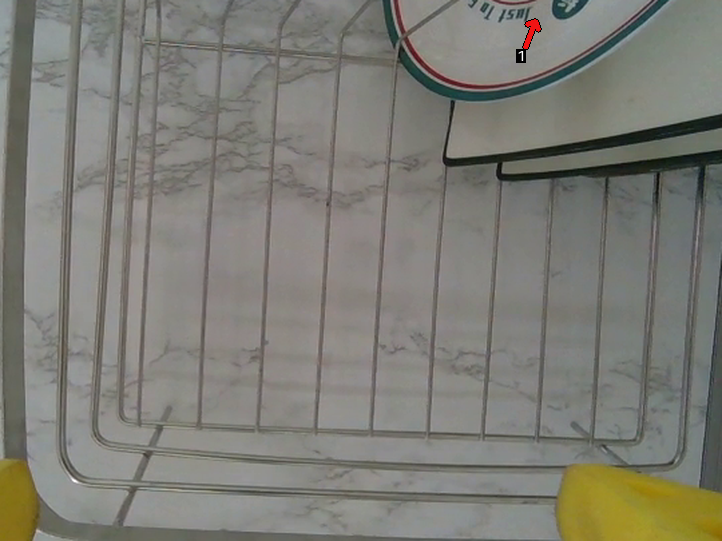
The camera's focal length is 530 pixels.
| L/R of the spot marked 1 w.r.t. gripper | right |
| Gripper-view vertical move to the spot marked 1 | up |
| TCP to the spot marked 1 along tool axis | 6.8 inches |
